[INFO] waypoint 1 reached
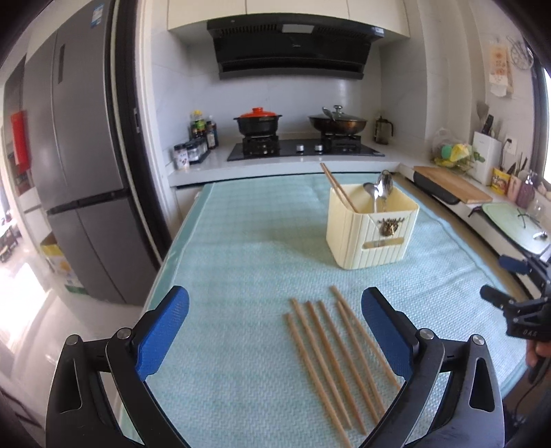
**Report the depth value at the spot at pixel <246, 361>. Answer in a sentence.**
The photo places the spot at pixel <246, 361> at a depth of 248 mm.

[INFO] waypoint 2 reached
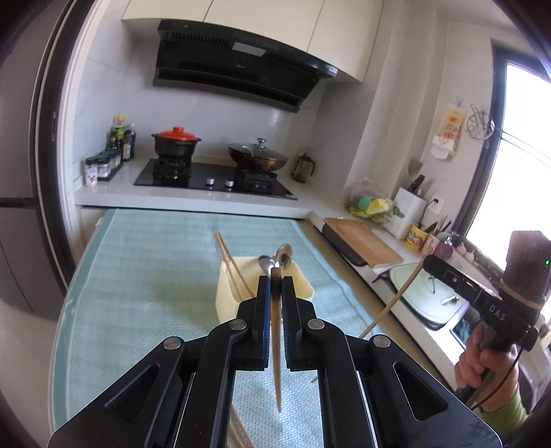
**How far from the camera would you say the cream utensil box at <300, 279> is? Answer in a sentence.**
The distance between the lens and the cream utensil box at <300, 279> is 420 mm.

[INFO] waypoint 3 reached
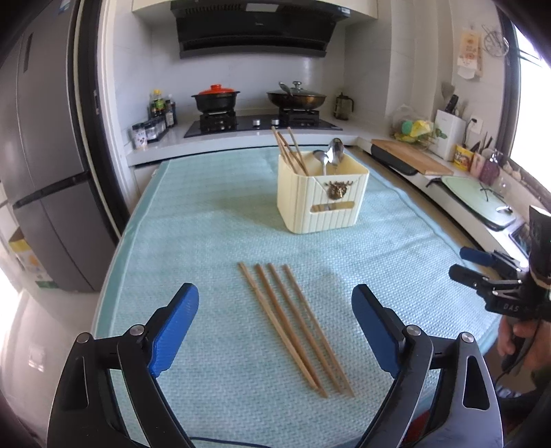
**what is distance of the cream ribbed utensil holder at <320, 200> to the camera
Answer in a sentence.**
From where the picture was taken, the cream ribbed utensil holder at <320, 200> is about 369 mm away.

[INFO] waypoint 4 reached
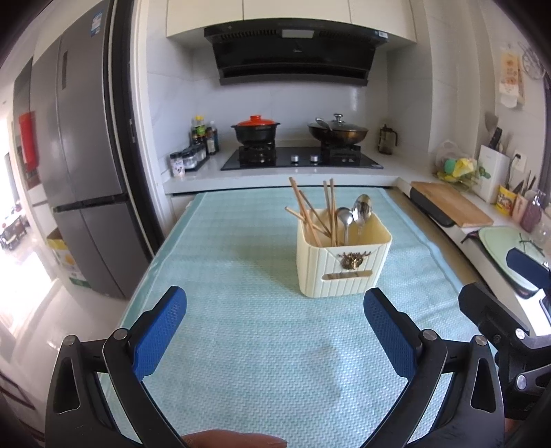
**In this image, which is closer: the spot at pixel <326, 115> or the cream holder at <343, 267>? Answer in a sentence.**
Looking at the spot at pixel <326, 115> and the cream holder at <343, 267>, what sits nearer the lens is the cream holder at <343, 267>.

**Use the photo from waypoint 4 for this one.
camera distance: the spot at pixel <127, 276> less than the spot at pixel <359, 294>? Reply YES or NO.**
NO

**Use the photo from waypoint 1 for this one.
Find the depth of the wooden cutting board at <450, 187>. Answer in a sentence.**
From where the picture was taken, the wooden cutting board at <450, 187> is about 535 mm away.

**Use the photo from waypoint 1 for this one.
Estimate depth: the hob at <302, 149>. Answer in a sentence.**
Looking through the camera, the hob at <302, 149> is about 903 mm away.

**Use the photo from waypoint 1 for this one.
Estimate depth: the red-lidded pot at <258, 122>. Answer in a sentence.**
Looking through the camera, the red-lidded pot at <258, 122> is about 915 mm away.

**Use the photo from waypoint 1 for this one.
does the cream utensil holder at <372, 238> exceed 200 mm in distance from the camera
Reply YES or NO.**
YES

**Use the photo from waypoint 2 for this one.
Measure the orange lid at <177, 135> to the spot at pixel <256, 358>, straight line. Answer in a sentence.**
The segment joining the orange lid at <177, 135> and the spot at pixel <256, 358> has a length of 971 mm.

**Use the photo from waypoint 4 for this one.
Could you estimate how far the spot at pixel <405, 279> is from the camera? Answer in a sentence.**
The photo places the spot at pixel <405, 279> at a depth of 399 mm.

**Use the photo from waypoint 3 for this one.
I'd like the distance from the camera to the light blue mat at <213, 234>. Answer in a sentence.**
The light blue mat at <213, 234> lies at roughly 406 mm from the camera.

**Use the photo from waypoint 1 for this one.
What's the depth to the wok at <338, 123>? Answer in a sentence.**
The distance between the lens and the wok at <338, 123> is 884 mm.

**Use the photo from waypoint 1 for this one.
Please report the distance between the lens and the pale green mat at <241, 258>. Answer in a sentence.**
Relative to the camera, the pale green mat at <241, 258> sits at a depth of 433 mm.

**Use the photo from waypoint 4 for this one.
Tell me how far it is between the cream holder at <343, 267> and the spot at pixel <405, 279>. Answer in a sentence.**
In the real scene, the cream holder at <343, 267> and the spot at pixel <405, 279> are separated by 194 mm, point to point.

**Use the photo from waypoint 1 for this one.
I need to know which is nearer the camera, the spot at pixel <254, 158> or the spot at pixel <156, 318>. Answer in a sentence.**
Of the spot at pixel <254, 158> and the spot at pixel <156, 318>, nearest the camera position is the spot at pixel <156, 318>.

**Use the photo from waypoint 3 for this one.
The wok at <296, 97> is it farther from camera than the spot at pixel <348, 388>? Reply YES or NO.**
YES

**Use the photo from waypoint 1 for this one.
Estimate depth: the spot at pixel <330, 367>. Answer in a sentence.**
The spot at pixel <330, 367> has a depth from the camera of 230 mm.

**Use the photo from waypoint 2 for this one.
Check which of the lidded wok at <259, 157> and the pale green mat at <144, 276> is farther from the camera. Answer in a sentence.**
Depth comparison of the lidded wok at <259, 157> and the pale green mat at <144, 276>: the farther is the lidded wok.

